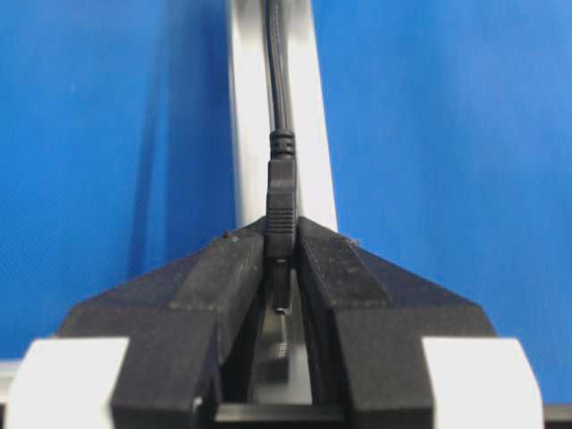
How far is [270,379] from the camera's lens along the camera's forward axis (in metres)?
0.158

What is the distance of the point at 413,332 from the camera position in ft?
0.231

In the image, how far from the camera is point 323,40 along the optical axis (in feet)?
0.765

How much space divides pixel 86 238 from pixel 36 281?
0.020 meters

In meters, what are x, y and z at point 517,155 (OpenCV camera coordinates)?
(0.096, -0.022, 0.225)

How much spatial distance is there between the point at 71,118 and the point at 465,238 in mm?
148

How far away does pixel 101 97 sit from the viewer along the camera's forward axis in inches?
8.16

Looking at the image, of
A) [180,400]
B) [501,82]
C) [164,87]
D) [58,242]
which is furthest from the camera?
[501,82]

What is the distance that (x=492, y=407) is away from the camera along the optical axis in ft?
0.198

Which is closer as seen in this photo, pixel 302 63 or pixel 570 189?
pixel 302 63

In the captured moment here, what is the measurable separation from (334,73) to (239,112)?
0.204ft

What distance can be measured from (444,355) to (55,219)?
15.2cm

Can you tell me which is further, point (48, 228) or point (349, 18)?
point (349, 18)

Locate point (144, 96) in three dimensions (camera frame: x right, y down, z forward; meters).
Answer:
(-0.048, -0.042, 0.210)

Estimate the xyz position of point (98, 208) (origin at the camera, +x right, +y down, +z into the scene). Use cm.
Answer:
(-5.9, -0.1, 19.0)

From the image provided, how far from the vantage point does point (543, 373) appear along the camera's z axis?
19.2cm

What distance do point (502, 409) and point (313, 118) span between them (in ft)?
0.435

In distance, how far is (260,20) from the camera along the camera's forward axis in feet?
0.640

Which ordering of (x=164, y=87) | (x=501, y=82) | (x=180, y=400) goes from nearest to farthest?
(x=180, y=400), (x=164, y=87), (x=501, y=82)

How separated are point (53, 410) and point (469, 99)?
21.2 centimetres

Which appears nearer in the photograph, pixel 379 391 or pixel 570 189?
pixel 379 391

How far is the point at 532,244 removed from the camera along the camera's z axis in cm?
21.0

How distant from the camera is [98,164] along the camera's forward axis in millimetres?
196
